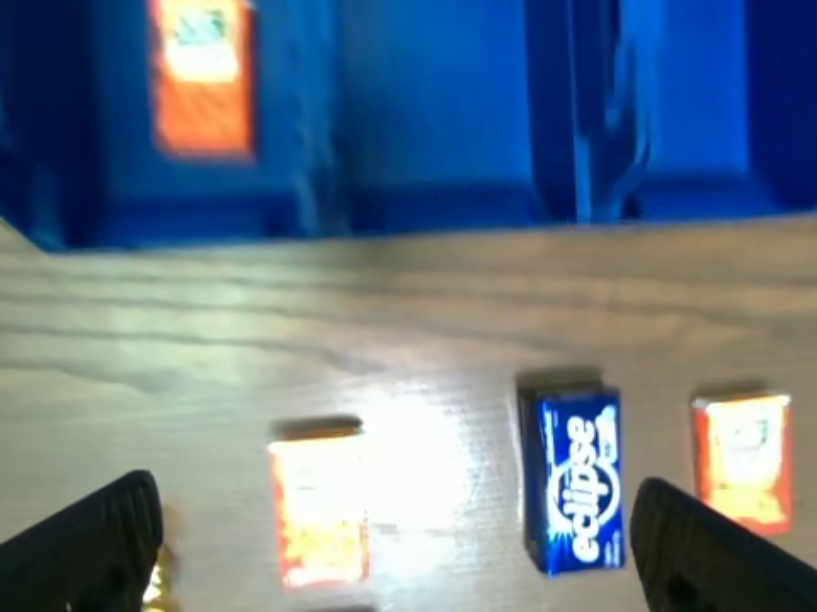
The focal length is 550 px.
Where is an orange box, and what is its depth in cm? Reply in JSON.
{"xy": [319, 504], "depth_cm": 24.1}
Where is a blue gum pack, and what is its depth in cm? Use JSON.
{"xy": [576, 481], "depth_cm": 22.9}
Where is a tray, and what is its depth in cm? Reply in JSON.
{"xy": [414, 187], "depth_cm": 23.7}
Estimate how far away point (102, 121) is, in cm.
22.2
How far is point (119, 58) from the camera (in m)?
0.22
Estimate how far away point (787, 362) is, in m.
0.27
